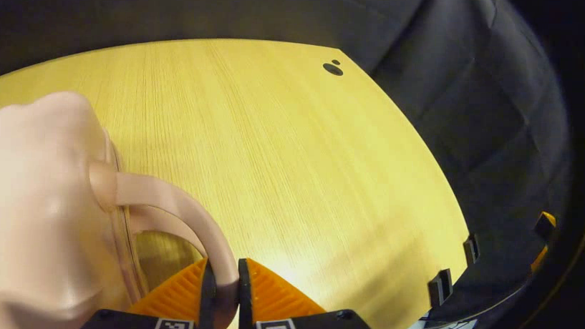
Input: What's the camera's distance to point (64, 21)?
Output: 6.5 inches
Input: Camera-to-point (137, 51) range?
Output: 13.0 inches
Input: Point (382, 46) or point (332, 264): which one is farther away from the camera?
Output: point (382, 46)
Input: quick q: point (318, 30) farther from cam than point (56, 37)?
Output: yes
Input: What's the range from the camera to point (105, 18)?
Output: 8.9 inches
